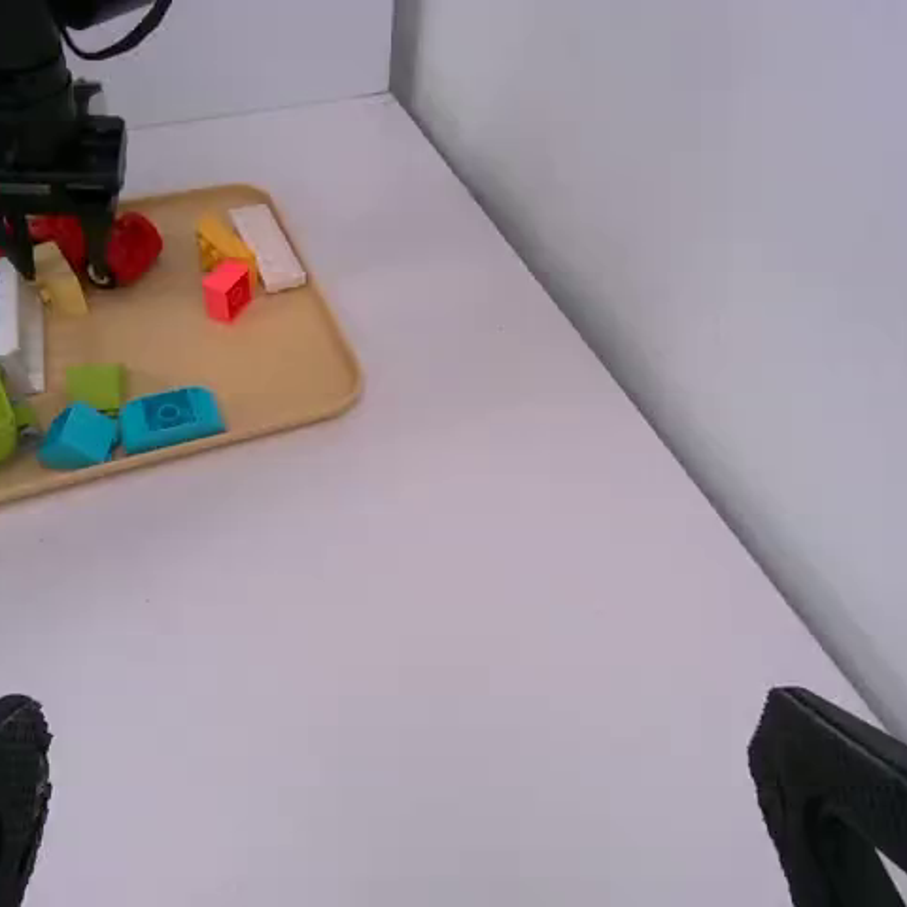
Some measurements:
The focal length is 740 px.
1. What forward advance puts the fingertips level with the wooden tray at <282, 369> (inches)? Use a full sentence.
The fingertips would draw level with the wooden tray after a forward move of 16.8 inches.
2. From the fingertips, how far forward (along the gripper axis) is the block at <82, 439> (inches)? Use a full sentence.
Looking down the gripper's axis, the fingertips are behind the block at <82, 439> by 13.0 inches.
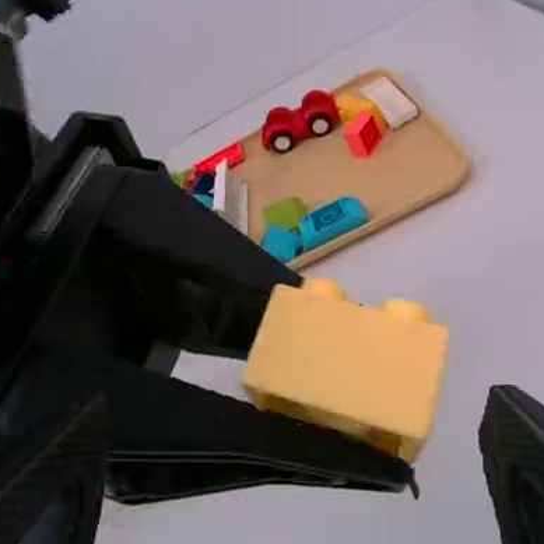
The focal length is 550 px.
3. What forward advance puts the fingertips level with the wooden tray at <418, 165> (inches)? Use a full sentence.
The fingertips would draw level with the wooden tray after a forward move of 16.2 inches.
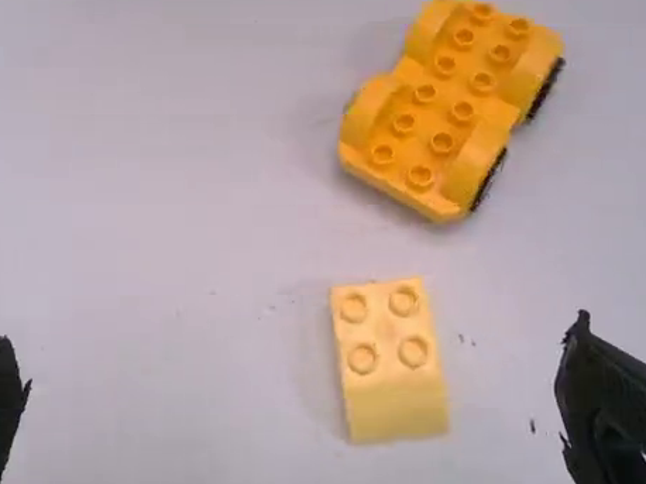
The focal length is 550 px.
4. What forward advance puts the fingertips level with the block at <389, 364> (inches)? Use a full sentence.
The fingertips would draw level with the block at <389, 364> after a forward move of 2.3 inches.
